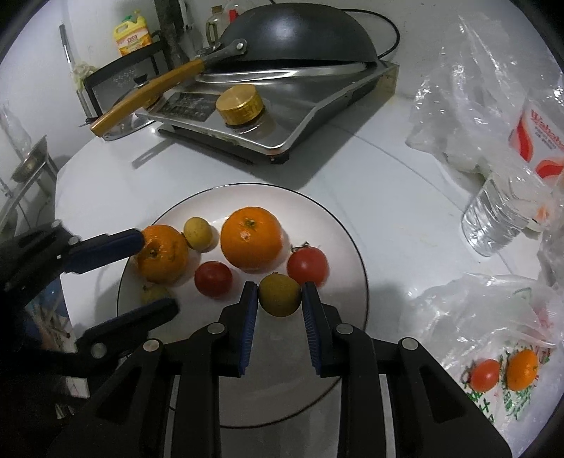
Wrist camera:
How far away does the point at [276, 357] sit from the point where this was shot? Use metres. 0.123m
How far away does the point at [285, 146] sit from the point where this was shot? Use metres. 0.156m
How far away does the point at [301, 131] sit from the point where this was shot? Use metres. 0.159m
How far away does the point at [322, 274] sit from the point where this was shot? Use metres. 0.135m
How far away does the point at [262, 106] sit from the point where this was shot? Use metres. 0.169m
How far away does the point at [164, 141] sit from the point where this was shot? Use metres. 0.312m
Could you estimate how far the point at [440, 274] is from the camera? Use metres. 0.148m
How far is the point at [285, 146] away from the point at [322, 274]? Use metres. 0.097m
